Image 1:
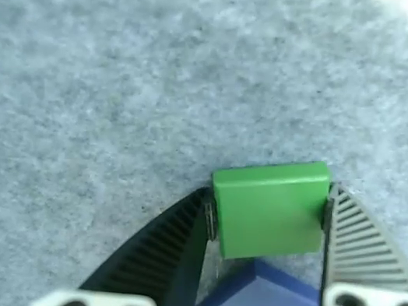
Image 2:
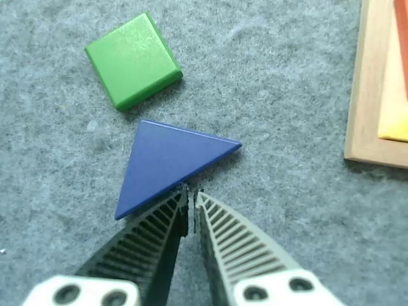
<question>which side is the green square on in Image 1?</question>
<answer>right</answer>
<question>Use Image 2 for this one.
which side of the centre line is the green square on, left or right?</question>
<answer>left</answer>
